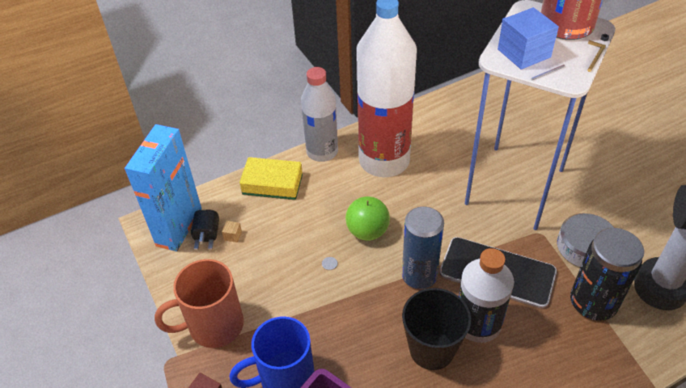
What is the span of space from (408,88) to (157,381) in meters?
1.029

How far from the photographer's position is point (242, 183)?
111.9 centimetres

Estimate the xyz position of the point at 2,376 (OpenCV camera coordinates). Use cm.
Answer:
(-82.9, 44.5, 167.6)

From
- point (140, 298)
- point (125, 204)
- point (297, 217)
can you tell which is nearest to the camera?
point (297, 217)

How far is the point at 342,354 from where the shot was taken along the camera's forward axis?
0.945 m

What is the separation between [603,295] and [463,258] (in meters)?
0.206

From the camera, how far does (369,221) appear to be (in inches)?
40.44

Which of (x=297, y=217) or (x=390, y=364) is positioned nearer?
(x=390, y=364)

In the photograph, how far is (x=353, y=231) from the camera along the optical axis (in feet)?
3.427

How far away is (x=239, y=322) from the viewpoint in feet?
3.149

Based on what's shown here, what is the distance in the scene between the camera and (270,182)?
1.116 m

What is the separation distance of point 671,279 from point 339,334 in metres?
0.463

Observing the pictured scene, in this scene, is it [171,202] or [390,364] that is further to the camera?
[171,202]

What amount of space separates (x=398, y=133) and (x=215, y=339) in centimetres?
42.1

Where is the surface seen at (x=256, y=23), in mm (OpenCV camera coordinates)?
(-325, -643, 2596)

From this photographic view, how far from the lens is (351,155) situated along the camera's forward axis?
1194 mm

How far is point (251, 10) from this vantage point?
2.653 m

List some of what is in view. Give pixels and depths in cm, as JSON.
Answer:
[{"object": "mug", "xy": [204, 292], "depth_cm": 98.0}]
